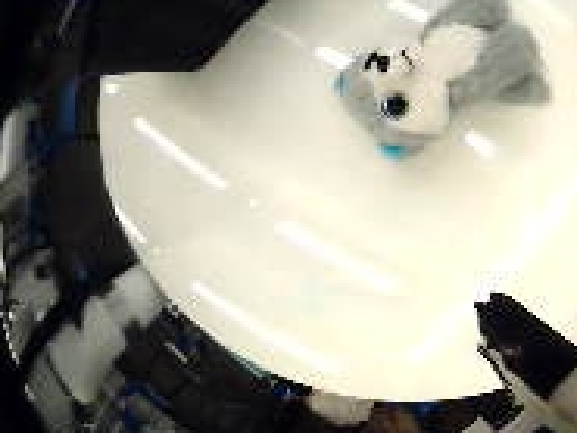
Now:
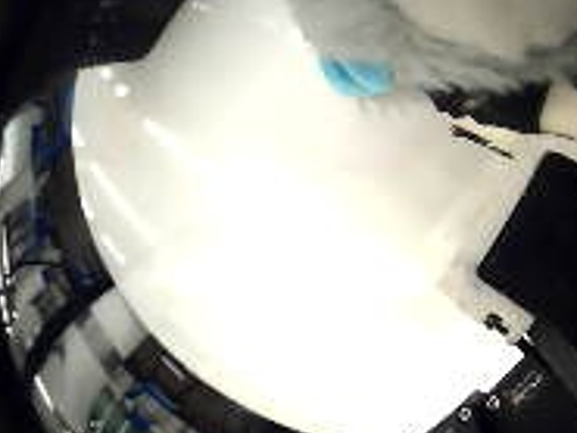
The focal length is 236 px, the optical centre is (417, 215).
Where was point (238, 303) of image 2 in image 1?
[274, 257]
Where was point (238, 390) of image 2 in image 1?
[254, 347]
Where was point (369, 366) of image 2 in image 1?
[370, 303]
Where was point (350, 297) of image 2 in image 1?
[360, 245]
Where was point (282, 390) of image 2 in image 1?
[296, 338]
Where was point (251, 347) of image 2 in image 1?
[277, 296]
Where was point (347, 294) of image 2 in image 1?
[358, 243]
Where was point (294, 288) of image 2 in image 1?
[321, 240]
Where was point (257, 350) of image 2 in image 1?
[282, 298]
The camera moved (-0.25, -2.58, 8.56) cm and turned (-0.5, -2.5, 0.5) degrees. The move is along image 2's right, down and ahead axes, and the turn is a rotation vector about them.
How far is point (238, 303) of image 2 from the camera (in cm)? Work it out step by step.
Match in image 1: (274, 257)
Lens distortion: too large to triangulate
Estimated depth ≈ 15.5 cm
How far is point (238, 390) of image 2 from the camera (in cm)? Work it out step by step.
Match in image 1: (254, 347)
Lens distortion: too large to triangulate
Estimated depth ≈ 20.5 cm
